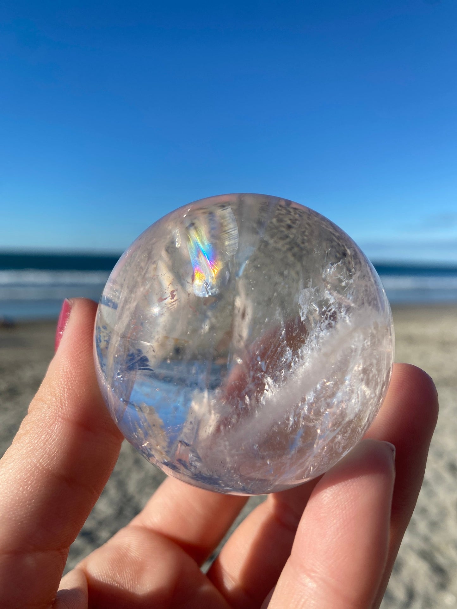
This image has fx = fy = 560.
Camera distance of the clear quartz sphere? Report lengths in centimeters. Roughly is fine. The depth is 11cm.
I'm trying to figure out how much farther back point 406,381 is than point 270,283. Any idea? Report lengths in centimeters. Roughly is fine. 3cm.
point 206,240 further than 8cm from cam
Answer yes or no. Yes.
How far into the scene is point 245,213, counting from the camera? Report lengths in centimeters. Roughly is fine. Approximately 12cm.
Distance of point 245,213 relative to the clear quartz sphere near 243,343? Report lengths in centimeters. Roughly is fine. About 3cm apart.
